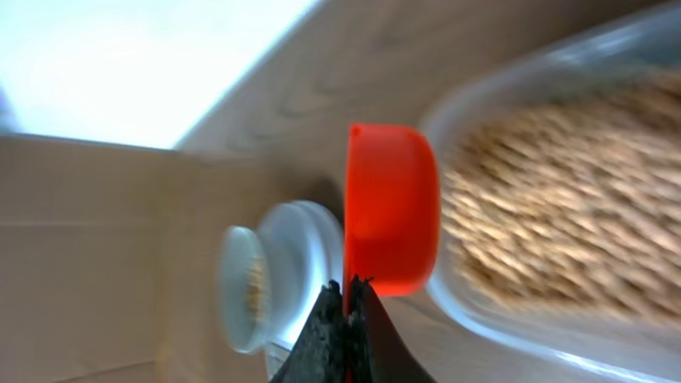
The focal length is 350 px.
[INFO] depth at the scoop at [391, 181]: 10.5 cm
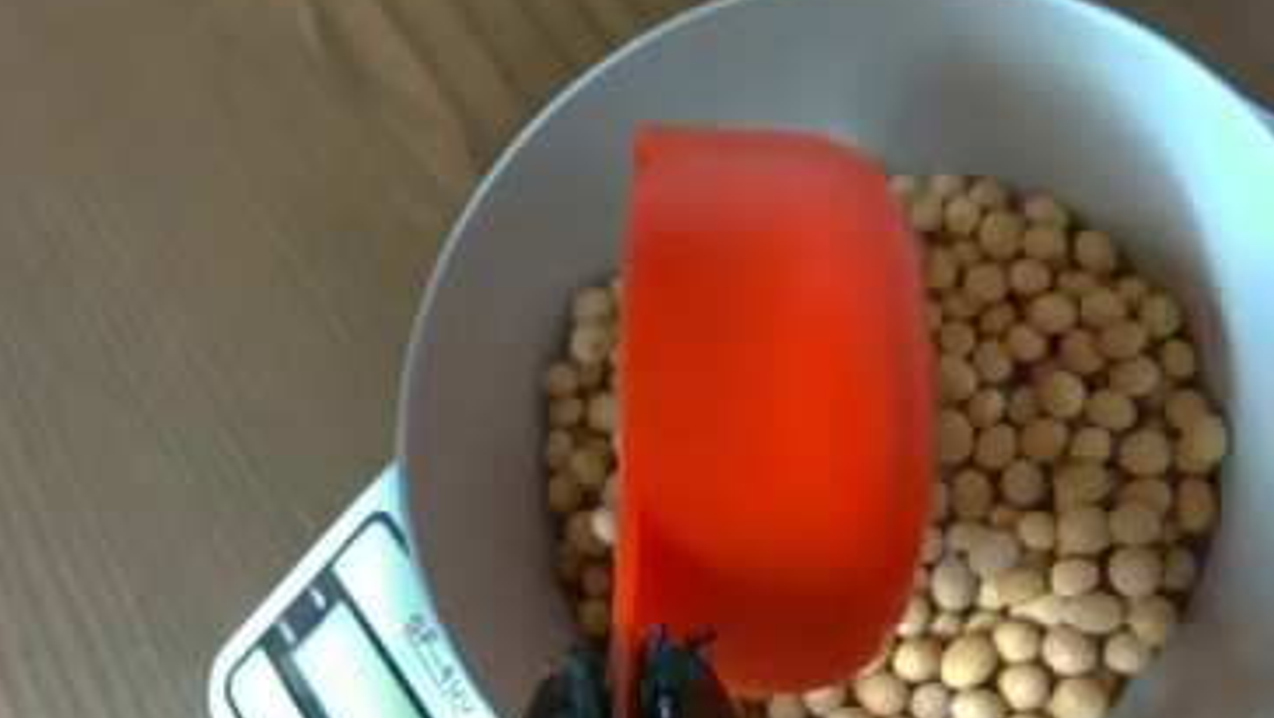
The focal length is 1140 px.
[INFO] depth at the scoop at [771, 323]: 10.4 cm
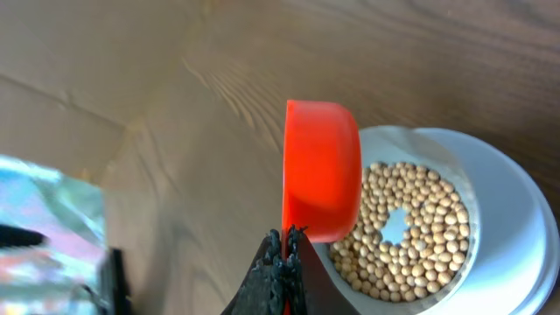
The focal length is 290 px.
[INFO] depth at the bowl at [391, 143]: 19.1 cm
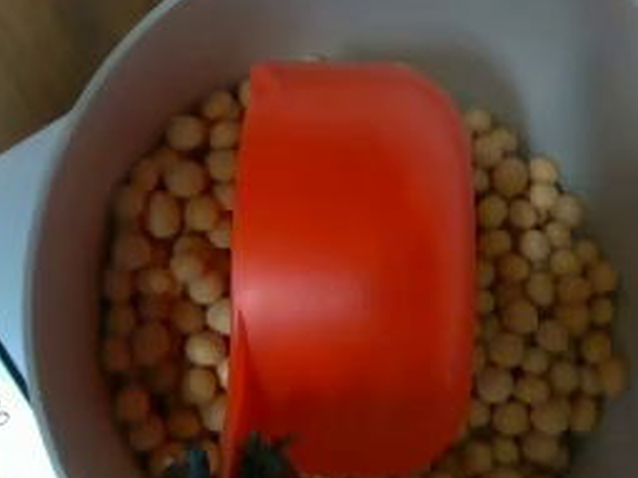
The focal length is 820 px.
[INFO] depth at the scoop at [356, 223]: 10.2 cm
